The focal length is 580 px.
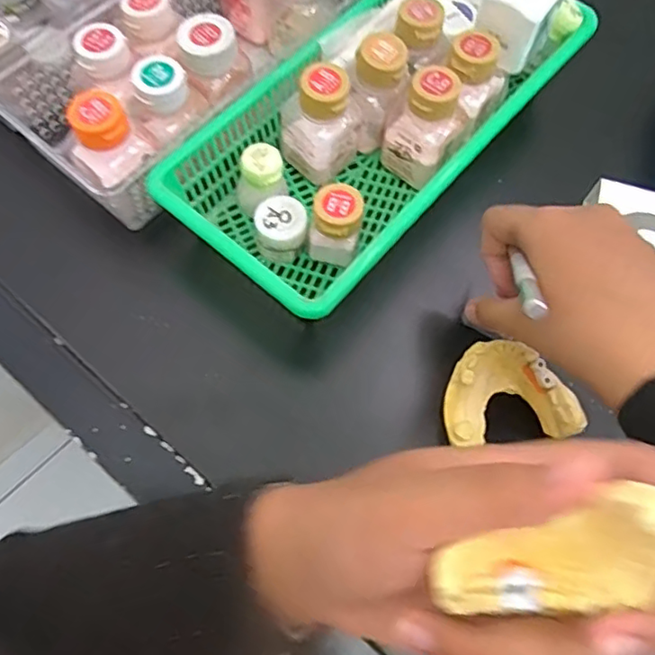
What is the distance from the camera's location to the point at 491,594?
0.151 meters

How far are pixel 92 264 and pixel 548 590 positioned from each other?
492mm

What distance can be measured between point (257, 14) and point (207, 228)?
0.202 m

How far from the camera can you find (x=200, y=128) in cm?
33.9

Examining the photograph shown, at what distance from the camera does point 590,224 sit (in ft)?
0.826

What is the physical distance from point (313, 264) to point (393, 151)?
9.0 centimetres

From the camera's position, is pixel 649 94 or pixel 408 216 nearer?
pixel 408 216

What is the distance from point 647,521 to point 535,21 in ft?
1.016

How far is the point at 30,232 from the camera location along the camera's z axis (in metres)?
0.513

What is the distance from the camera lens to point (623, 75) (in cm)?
54.5

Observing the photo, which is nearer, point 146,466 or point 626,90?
point 146,466

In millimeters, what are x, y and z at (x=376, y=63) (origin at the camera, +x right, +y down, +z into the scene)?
(29, -156, 341)

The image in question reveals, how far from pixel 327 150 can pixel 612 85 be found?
0.354 metres

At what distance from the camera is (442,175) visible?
341 millimetres

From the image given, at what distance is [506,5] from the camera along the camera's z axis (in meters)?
0.343

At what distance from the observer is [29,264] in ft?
1.698

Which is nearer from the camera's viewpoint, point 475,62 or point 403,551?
point 403,551

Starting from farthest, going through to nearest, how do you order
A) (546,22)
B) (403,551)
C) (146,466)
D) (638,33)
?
(638,33)
(546,22)
(146,466)
(403,551)

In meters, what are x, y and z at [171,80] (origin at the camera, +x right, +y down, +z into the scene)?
(-0.089, -0.141, 0.329)

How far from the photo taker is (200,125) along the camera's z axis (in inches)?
13.41

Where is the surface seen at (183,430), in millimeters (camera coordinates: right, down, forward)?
(-83, 59, 331)

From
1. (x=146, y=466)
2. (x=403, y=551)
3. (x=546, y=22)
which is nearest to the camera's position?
(x=403, y=551)

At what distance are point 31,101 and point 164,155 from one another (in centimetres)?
10.5
